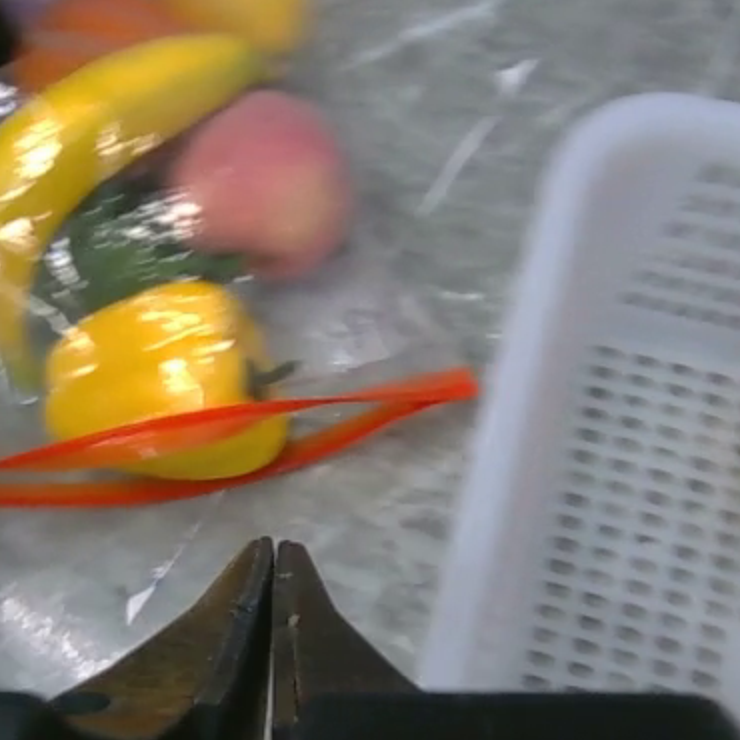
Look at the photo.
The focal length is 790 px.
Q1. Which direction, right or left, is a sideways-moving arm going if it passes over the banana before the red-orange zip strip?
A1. right

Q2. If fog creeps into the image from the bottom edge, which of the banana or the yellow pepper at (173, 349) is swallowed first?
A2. the yellow pepper

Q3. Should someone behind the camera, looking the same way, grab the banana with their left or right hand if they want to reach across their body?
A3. right

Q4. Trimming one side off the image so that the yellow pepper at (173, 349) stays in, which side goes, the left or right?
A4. right

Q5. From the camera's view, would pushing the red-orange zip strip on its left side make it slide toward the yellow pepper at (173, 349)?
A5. no

